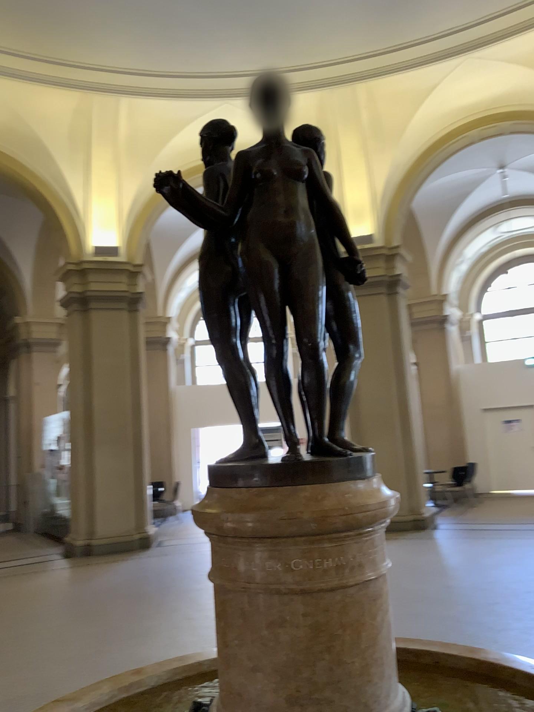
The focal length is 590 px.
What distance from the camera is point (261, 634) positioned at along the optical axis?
4.37 feet

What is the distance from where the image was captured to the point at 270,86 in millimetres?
1492

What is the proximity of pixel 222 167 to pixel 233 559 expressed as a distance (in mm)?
1021

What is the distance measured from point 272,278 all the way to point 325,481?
0.50 metres

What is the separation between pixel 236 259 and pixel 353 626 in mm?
954

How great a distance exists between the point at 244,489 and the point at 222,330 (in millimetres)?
446

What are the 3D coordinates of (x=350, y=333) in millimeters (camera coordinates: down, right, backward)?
(-58, 237, -1708)

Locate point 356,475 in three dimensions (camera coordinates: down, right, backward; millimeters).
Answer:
(286, 207, -1400)

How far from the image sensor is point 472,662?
2.08m

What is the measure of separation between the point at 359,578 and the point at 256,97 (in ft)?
3.87

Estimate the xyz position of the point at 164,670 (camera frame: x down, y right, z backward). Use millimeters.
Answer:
(1170, -385, -2199)

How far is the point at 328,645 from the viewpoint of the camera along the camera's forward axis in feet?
4.29

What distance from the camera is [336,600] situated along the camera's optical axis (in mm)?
1328

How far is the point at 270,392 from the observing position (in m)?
1.48

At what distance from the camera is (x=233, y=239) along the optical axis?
1.58 metres

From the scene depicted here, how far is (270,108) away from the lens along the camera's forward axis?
148cm

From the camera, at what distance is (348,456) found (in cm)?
141
